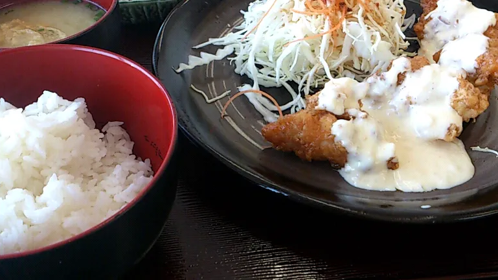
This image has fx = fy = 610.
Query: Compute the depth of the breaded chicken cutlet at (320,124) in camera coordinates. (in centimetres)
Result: about 34.8 cm
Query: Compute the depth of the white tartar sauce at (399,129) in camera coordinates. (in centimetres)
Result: about 36.3 cm
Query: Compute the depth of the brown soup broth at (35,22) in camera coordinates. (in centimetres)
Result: about 38.3 cm
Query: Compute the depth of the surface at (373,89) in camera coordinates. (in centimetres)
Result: about 37.5 cm
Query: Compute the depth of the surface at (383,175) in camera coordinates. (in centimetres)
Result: about 33.6 cm
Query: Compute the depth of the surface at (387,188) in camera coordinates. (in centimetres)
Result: about 33.1 cm
